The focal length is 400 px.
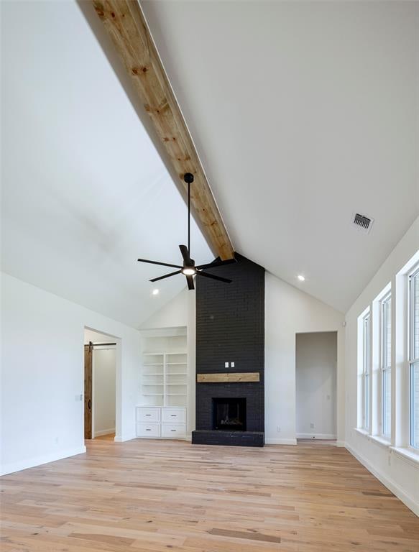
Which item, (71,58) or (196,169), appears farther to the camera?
(196,169)

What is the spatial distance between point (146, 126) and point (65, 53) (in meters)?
1.20

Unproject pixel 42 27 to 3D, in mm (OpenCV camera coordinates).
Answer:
(-1313, -1947, 3104)

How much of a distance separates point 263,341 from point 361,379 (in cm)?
218

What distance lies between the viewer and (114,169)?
4.75 metres

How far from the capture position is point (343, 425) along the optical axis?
7.71m

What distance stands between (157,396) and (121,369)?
1.26m

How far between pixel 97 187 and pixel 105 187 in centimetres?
10

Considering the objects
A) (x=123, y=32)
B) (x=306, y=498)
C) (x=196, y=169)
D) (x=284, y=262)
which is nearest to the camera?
(x=123, y=32)

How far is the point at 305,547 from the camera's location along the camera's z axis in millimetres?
3098

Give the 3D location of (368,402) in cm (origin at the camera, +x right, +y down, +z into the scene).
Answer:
(243, 193, 605)

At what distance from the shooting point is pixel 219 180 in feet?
17.4

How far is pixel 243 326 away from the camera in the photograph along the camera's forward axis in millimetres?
8391

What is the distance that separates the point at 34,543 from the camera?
10.6ft

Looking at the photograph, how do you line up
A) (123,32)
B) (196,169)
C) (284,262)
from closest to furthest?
(123,32) → (196,169) → (284,262)

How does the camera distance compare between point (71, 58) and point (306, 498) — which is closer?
point (71, 58)

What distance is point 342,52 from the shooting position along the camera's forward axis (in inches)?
90.2

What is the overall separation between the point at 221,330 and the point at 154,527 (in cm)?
515

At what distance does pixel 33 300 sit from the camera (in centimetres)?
622

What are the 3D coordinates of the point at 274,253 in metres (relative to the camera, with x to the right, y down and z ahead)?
(1.12, -0.39, 6.88)

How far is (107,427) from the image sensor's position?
9898mm

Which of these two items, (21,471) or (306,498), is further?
(21,471)

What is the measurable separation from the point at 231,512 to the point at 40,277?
4212mm
